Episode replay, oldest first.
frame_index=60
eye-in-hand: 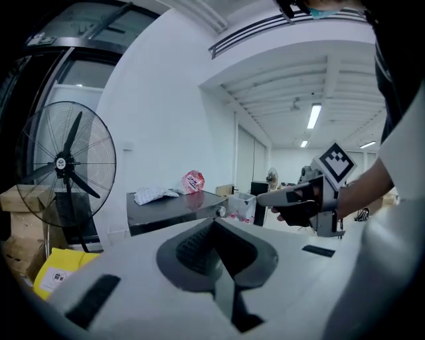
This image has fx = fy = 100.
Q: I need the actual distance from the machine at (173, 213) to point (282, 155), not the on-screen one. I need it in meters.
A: The direct distance between the machine at (173, 213) and point (282, 155) works out to 5.67 m.
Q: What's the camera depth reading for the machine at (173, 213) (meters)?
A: The machine at (173, 213) sits 0.42 m from the camera.
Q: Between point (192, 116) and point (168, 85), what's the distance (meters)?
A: From point (192, 116) to point (168, 85) it is 0.54 m.
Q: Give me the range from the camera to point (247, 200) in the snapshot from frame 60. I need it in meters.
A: Along the camera's viewing axis, point (247, 200) in the snapshot from frame 60 is 1.64 m out.
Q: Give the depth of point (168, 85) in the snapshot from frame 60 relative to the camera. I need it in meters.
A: Point (168, 85) in the snapshot from frame 60 appears at a camera distance of 1.01 m.
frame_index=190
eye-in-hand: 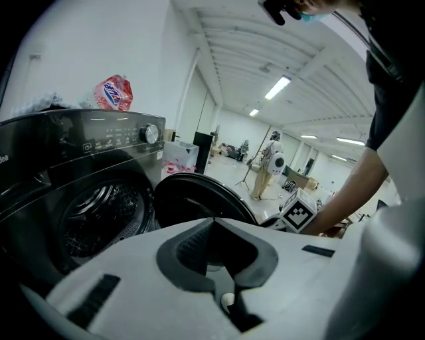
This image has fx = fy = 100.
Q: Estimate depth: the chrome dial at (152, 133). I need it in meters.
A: From the viewpoint of this photo, the chrome dial at (152, 133) is 0.30 m away.
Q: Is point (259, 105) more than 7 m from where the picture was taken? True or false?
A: false
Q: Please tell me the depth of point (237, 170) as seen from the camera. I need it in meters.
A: The depth of point (237, 170) is 3.58 m.
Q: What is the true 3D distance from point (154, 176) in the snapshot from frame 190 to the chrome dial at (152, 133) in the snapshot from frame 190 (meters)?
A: In the real scene, point (154, 176) in the snapshot from frame 190 and the chrome dial at (152, 133) in the snapshot from frame 190 are separated by 0.19 m, point to point.
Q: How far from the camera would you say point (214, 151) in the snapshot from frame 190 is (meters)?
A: The camera sees point (214, 151) in the snapshot from frame 190 at a depth of 4.56 m.
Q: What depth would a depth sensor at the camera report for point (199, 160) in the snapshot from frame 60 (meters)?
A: The camera sees point (199, 160) in the snapshot from frame 60 at a depth of 1.47 m.
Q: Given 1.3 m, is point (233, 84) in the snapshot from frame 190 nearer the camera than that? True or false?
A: false
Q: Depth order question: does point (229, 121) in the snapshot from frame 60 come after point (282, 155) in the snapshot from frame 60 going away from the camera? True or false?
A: false
